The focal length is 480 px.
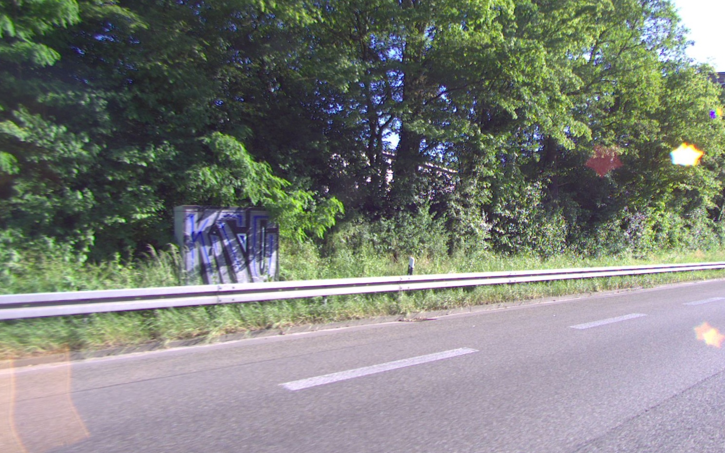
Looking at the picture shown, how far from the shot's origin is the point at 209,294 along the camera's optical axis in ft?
26.2

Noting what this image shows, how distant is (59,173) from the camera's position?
964cm

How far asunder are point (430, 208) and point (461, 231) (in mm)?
1448

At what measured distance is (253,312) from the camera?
8.40 meters

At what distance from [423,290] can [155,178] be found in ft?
20.8

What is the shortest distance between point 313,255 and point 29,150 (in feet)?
21.3

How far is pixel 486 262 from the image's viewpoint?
17.2m

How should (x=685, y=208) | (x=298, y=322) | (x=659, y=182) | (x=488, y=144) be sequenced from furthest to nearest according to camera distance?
(x=685, y=208) > (x=659, y=182) > (x=488, y=144) > (x=298, y=322)

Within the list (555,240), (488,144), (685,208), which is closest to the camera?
(488,144)

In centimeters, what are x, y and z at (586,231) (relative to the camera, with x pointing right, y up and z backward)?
(1017, -24, -2128)

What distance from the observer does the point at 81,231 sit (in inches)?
379

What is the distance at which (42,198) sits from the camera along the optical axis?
9.37 m

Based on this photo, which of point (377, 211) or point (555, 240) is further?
point (555, 240)

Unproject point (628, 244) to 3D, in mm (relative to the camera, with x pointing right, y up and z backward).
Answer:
(13628, -873, -23875)

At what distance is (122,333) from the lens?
7.05 m

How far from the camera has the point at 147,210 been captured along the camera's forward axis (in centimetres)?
1055

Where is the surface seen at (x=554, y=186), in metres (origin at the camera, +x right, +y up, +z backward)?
(8.79, 1.76, -21.57)

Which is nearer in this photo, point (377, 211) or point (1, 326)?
point (1, 326)

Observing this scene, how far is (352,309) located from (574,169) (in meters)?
20.4

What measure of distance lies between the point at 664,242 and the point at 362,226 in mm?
22962

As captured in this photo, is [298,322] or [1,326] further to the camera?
[298,322]

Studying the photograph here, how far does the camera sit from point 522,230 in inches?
754

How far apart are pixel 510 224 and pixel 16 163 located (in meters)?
16.0
